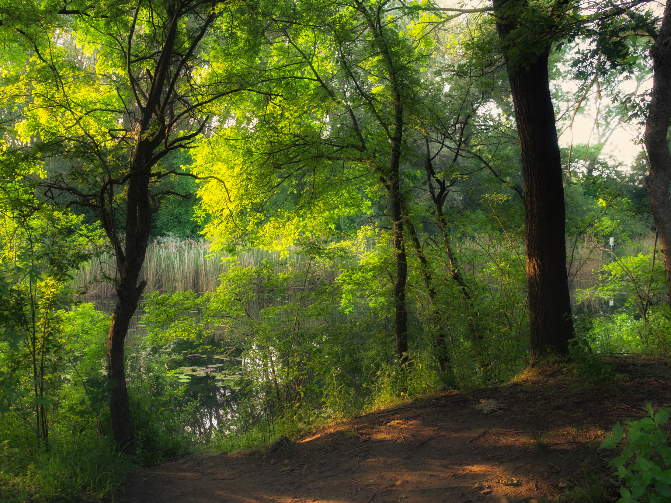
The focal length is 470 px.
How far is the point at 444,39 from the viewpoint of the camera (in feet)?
33.0

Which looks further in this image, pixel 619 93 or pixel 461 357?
pixel 461 357

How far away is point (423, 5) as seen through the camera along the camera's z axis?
6651 millimetres

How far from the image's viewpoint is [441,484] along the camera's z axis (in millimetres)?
3115

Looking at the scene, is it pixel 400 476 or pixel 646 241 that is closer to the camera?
pixel 400 476

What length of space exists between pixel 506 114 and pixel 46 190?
1042 centimetres

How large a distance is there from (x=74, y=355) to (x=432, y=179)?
656cm

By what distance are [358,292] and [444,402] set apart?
157 inches

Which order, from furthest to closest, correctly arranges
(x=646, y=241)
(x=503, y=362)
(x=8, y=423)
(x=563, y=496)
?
(x=646, y=241) → (x=503, y=362) → (x=8, y=423) → (x=563, y=496)

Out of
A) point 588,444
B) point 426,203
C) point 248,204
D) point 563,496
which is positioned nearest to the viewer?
point 563,496

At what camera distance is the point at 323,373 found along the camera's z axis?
6746 millimetres

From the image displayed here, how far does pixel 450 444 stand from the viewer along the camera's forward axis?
12.2 ft

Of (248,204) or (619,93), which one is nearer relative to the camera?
(619,93)

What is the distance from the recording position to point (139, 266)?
4934mm

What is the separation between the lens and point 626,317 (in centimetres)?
985

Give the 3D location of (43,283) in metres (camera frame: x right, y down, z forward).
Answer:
(-2.84, 0.32, 4.57)

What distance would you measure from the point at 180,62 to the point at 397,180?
9.44 feet

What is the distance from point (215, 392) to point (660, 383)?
8.80 metres

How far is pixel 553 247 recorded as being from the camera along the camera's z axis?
5085mm

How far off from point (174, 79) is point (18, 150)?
5.60ft

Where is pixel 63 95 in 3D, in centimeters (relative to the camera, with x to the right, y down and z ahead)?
(-297, -171, 514)

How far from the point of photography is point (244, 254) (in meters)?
14.1

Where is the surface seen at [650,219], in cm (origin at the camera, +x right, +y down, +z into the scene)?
(1296, -130, 1889)
